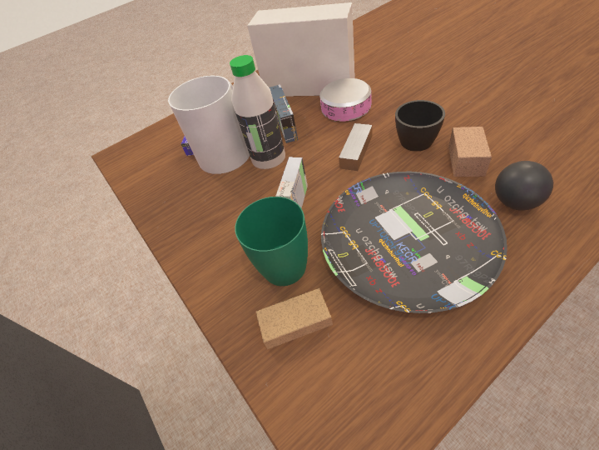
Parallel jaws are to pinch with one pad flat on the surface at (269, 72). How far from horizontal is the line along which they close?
0°
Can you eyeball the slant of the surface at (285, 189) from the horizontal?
0°
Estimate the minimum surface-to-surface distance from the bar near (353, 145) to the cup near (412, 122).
37mm
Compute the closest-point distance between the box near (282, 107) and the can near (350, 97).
56mm
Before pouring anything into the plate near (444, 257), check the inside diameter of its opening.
195mm
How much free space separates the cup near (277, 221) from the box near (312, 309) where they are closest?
23mm
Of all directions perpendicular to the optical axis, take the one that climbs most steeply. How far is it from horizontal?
41°
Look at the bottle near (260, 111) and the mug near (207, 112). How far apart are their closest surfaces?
5mm
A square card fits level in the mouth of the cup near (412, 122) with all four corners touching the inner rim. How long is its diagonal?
60mm
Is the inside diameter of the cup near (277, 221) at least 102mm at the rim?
no
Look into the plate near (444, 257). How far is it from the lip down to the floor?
14mm
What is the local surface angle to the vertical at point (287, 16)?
90°
